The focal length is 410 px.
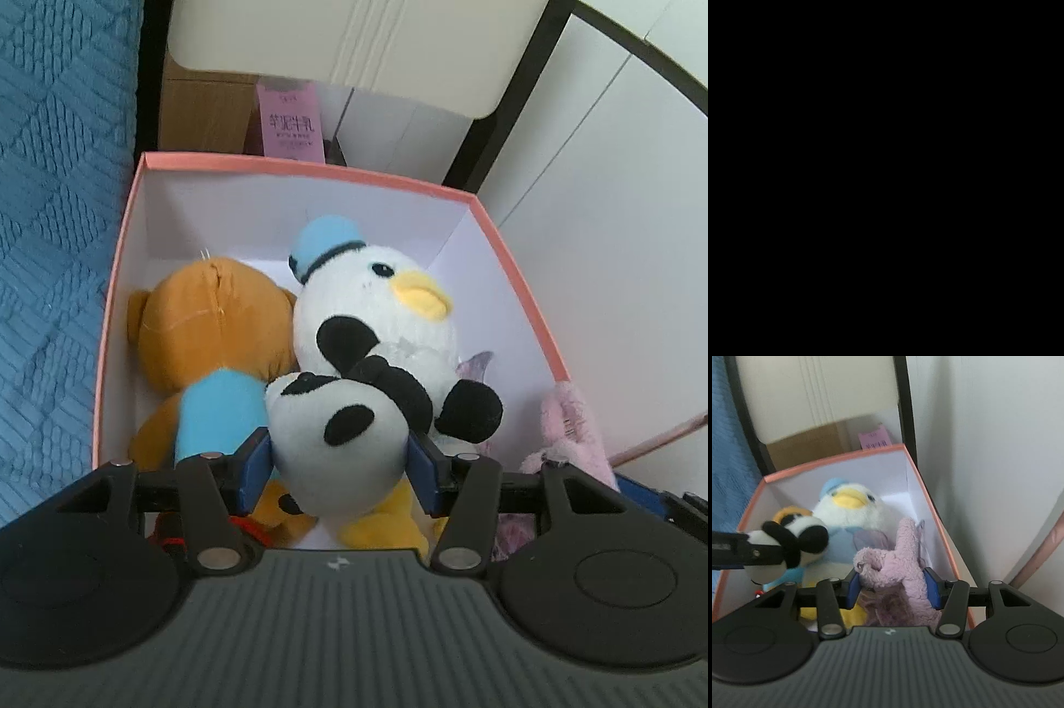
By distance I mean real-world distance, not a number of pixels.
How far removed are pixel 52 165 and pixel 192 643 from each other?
1.114 feet

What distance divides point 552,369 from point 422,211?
0.182 metres

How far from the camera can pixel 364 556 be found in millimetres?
63

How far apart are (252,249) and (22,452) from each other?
10.42 inches

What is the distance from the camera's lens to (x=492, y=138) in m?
0.360

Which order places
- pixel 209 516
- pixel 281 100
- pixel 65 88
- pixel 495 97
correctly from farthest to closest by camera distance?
pixel 281 100, pixel 495 97, pixel 65 88, pixel 209 516

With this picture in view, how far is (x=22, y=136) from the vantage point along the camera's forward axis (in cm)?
19.9

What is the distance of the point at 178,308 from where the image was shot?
0.783 feet

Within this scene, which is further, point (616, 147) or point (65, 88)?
point (616, 147)

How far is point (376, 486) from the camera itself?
13.0cm

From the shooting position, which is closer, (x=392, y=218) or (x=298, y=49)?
(x=298, y=49)

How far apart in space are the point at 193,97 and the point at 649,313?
0.779 m

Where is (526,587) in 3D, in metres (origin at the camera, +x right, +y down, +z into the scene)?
(0.027, 0.036, 0.052)

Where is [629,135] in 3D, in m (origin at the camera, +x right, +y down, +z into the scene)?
(0.299, -0.232, 0.317)

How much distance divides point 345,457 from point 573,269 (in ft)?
1.346

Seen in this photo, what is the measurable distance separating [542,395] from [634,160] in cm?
27.9

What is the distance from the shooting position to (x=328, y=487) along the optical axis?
0.415ft

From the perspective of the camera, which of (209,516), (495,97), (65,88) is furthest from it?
(495,97)

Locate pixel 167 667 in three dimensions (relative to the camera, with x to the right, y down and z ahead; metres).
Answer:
(-0.023, 0.040, 0.036)

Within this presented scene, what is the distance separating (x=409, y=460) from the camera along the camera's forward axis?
0.428ft

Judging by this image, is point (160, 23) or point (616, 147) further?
point (616, 147)

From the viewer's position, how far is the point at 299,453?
0.411 ft

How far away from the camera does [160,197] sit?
0.919 feet
